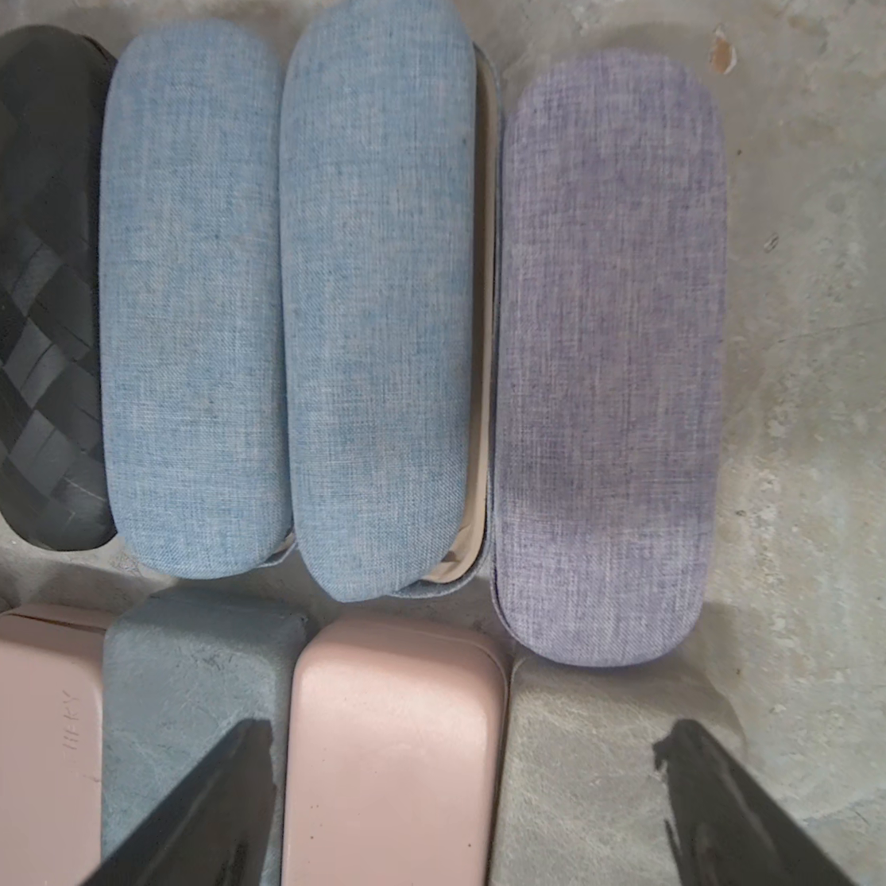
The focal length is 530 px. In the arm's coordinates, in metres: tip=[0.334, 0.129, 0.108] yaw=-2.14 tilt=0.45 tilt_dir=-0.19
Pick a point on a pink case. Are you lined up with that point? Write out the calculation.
Pink case: at (400, 692)
Where the gripper would land: (506, 606)
Error right in the image ~ -0.035 m
Error up in the image ~ -0.029 m
Image right, in the arm's axes = (cos(yaw), sin(yaw)) = (cos(-2.14), sin(-2.14)) = (-0.539, -0.842)
Image up, in the arm's axes = (-sin(yaw), cos(yaw)) = (0.842, -0.539)
Move = error right * image right + error up * image up = -0.035 * (-0.539, -0.842) + (-0.029) * (0.842, -0.539) = (-0.006, 0.045) m
Target = tip + move = (0.334, 0.129) + (-0.006, 0.045) = (0.328, 0.174) m
Distance to move = sqrt((-0.006)**2 + 0.045**2) = 0.045 m
Lined up (within 0.02 m)? 0.045 >= 0.02, so no
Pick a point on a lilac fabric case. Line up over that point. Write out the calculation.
Lilac fabric case: at (606, 454)
Where the gripper would land: (506, 606)
Error right in the image ~ 0.027 m
Error up in the image ~ 0.043 m
Image right, in the arm's axes = (cos(yaw), sin(yaw)) = (cos(-2.14), sin(-2.14)) = (-0.539, -0.842)
Image up, in the arm's axes = (-sin(yaw), cos(yaw)) = (0.842, -0.539)
Move = error right * image right + error up * image up = 0.027 * (-0.539, -0.842) + 0.043 * (0.842, -0.539) = (0.022, -0.046) m
Target = tip + move = (0.334, 0.129) + (0.022, -0.046) = (0.356, 0.083) m
Distance to move = sqrt(0.022**2 + (-0.046)**2) = 0.051 m
Lined up already (within 0.02 m)? 0.051 >= 0.02, so no
